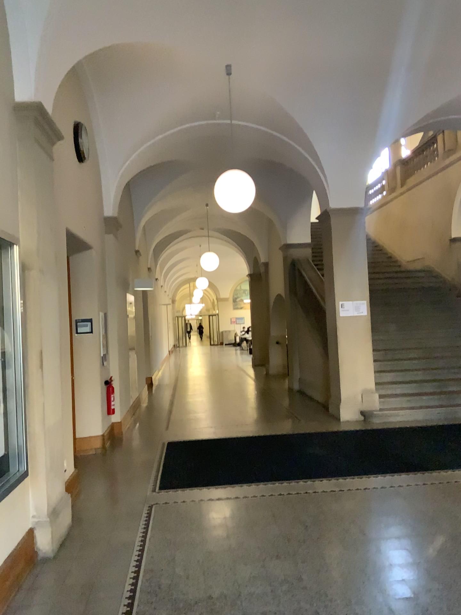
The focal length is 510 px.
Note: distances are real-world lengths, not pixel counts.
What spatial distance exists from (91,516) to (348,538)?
2.11 metres

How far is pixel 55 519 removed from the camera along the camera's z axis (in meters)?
3.85

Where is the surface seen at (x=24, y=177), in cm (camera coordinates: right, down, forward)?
(-148, -89, 369)

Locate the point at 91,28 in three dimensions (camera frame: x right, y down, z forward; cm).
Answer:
(-116, -229, 431)

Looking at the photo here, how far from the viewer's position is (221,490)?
190 inches

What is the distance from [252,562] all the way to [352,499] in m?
1.40

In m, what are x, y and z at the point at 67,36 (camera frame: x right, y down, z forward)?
(-1.31, -2.13, 4.13)

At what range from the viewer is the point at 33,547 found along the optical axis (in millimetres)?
3539

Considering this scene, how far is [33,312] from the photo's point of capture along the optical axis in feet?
11.6

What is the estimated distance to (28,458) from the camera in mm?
3301

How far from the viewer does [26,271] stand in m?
3.55

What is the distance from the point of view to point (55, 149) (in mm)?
4176

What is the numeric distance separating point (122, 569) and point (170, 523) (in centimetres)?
73

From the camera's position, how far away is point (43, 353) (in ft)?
12.2

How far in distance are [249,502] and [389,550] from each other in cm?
137

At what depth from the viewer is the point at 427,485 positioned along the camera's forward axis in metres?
4.70
